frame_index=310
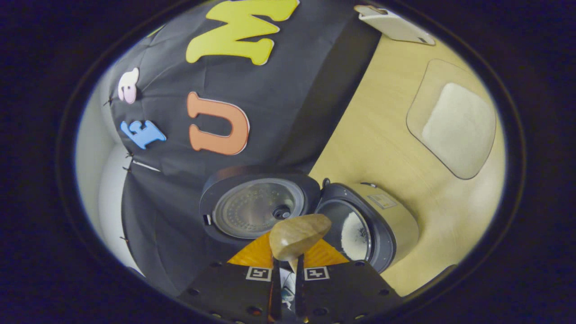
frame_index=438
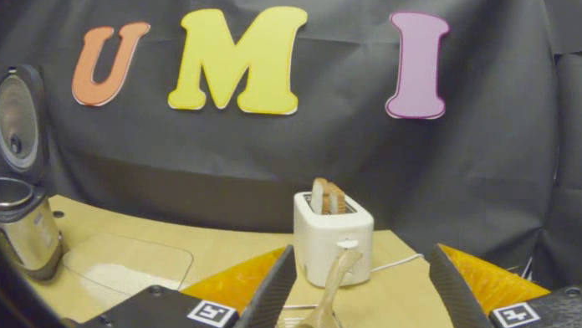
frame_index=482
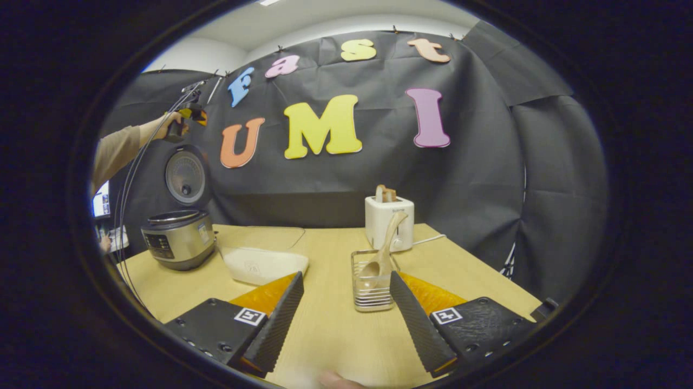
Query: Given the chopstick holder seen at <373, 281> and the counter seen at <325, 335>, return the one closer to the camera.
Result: It looks like the counter is nearer.
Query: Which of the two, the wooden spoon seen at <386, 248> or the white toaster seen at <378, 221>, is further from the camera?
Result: It would be the white toaster.
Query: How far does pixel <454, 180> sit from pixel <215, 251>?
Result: Estimated: 37.7 inches.
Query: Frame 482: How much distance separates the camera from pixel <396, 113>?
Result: Roughly 23.4 inches from the viewpoint.
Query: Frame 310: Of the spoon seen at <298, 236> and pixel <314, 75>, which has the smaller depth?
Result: Pretty sure it's the spoon seen at <298, 236>.
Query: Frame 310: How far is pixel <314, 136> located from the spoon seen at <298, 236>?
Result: 24.0 inches or so.
